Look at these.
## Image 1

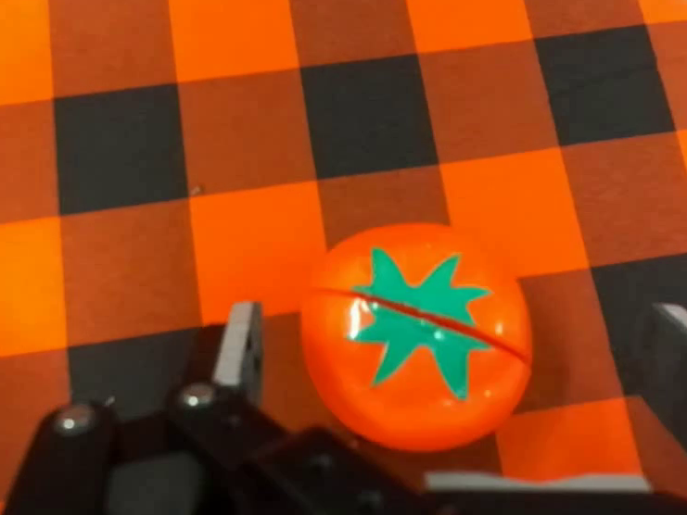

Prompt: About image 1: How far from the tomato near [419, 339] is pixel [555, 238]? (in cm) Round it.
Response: ~8 cm

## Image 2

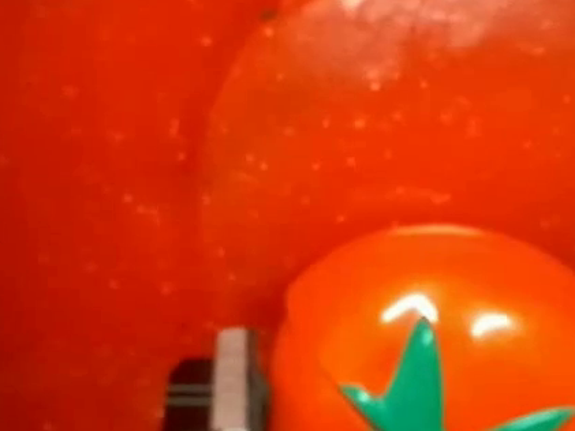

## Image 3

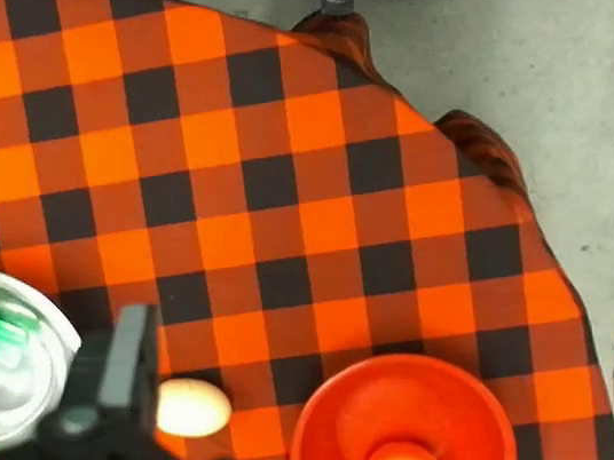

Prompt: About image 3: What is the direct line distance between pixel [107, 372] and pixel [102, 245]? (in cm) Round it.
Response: ~55 cm

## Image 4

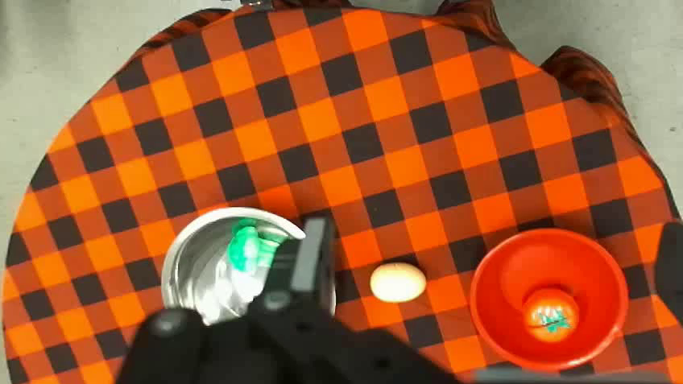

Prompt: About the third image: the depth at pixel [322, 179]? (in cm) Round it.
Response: ~65 cm

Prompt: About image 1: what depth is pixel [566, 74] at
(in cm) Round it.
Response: ~23 cm

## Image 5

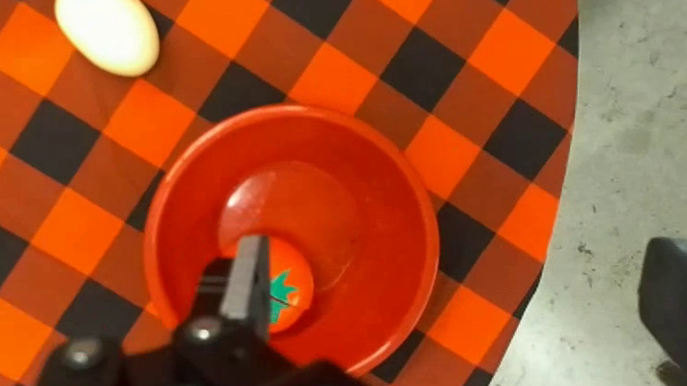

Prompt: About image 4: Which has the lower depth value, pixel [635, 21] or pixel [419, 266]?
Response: pixel [419, 266]

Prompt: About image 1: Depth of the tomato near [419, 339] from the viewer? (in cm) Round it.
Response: ~17 cm

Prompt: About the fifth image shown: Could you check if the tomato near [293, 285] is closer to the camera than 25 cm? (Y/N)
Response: N

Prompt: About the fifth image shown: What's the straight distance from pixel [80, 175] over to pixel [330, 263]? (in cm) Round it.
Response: ~16 cm

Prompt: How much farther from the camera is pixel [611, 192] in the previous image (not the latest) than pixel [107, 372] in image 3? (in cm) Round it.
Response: 50 cm

